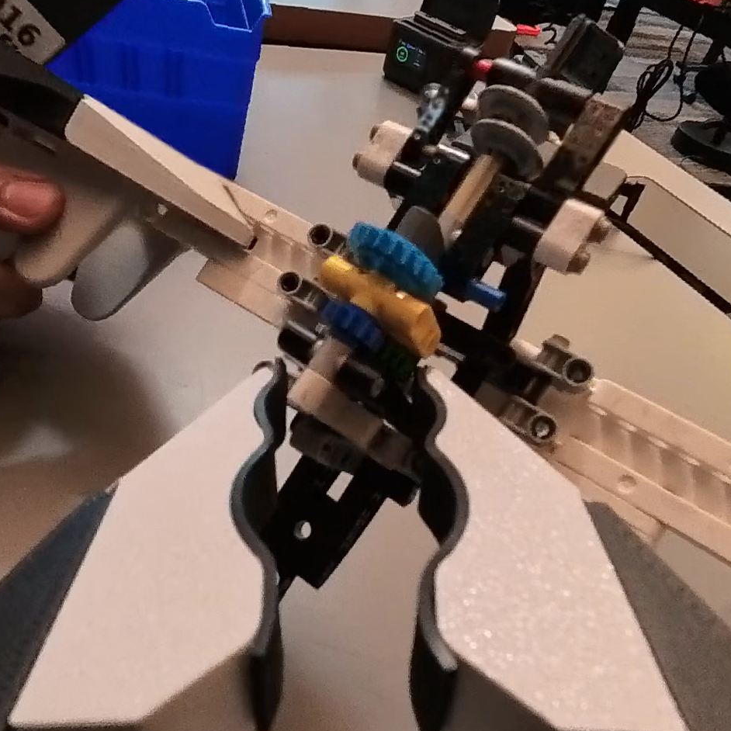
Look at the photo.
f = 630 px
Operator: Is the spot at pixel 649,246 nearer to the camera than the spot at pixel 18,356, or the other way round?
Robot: the spot at pixel 18,356
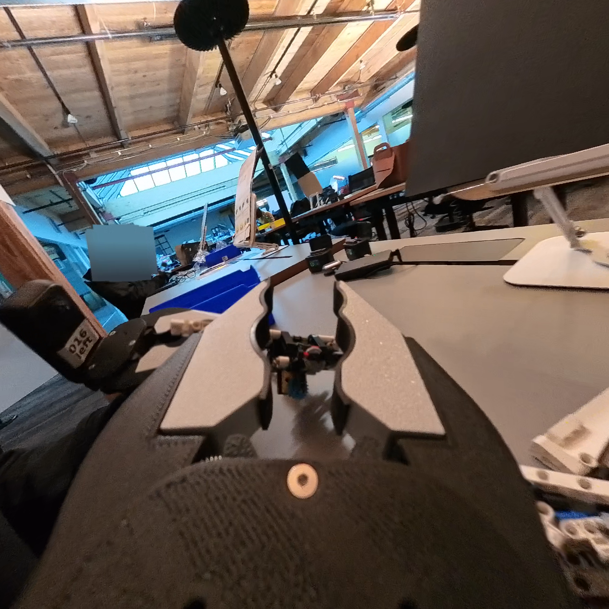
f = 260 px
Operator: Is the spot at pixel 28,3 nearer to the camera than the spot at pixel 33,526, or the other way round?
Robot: the spot at pixel 33,526
